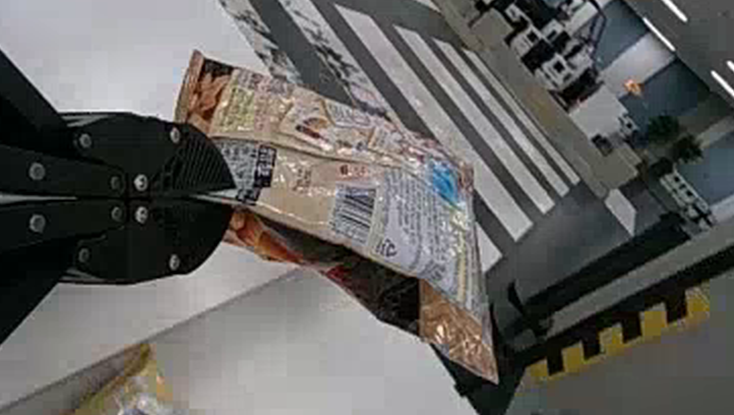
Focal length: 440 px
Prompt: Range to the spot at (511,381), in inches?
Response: 76.2

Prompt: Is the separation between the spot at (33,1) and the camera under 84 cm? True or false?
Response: True

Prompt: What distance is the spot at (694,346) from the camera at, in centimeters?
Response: 173.1

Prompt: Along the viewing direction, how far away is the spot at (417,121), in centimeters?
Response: 307.6

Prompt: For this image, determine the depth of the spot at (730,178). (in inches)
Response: 441.5

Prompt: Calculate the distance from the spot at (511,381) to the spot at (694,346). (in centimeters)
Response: 71.7

